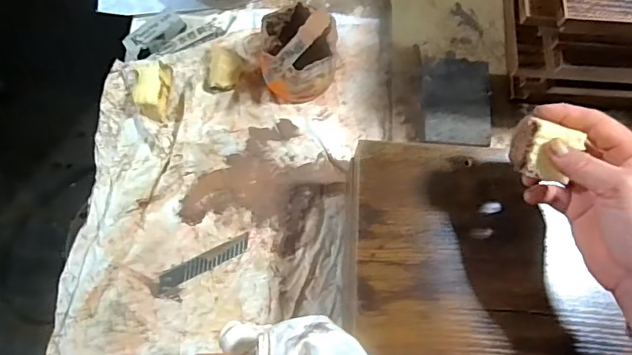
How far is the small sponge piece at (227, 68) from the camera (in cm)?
54.1
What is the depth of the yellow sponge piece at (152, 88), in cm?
53.2
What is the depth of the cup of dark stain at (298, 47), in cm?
52.6
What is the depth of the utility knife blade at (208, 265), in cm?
49.7
